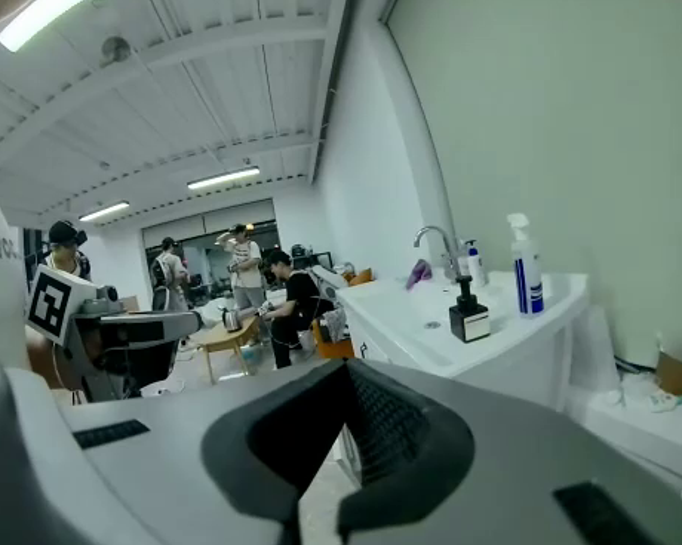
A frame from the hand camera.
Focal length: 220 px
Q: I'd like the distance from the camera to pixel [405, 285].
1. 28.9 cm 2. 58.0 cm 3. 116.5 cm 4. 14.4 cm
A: 3
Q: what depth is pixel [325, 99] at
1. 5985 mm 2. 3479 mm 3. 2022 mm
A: 3
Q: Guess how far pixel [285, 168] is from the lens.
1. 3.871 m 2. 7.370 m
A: 1
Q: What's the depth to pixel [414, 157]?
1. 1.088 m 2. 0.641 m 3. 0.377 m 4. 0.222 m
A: 1
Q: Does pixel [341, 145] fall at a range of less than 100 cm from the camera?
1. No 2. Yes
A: 1
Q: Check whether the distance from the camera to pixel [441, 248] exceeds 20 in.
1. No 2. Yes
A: 2
